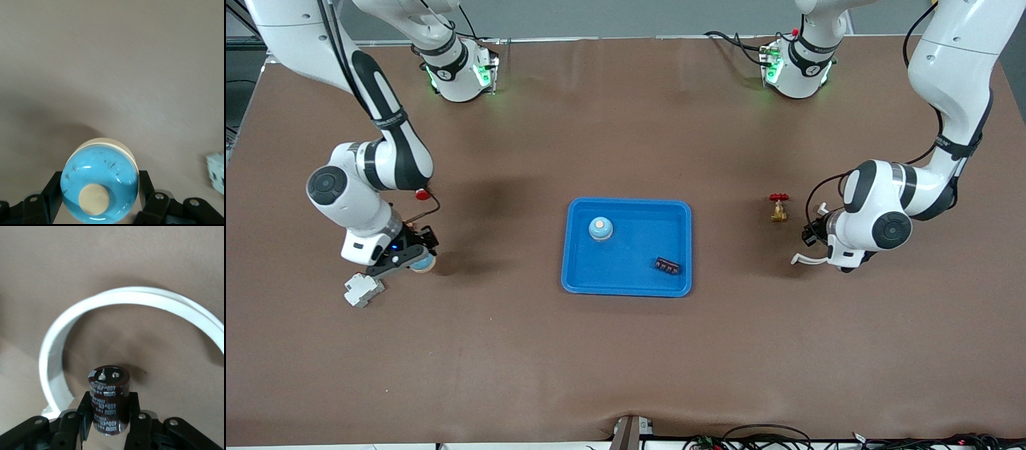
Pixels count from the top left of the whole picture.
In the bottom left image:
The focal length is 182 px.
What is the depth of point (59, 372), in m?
0.171
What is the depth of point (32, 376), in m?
0.192
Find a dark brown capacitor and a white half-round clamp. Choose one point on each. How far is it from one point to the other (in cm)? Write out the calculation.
Dark brown capacitor: at (108, 398), depth ≈ 12.6 cm
White half-round clamp: at (158, 298), depth ≈ 10.4 cm
Gap across the image ≈ 7.2 cm
Depth gap = 12.6 - 10.4 = 2.2 cm
Straight-line distance = sqrt(gap across the image^2 + depth gap^2) = sqrt(7.2^2 + 2.2^2) = 7.5 cm
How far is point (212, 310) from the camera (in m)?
0.121
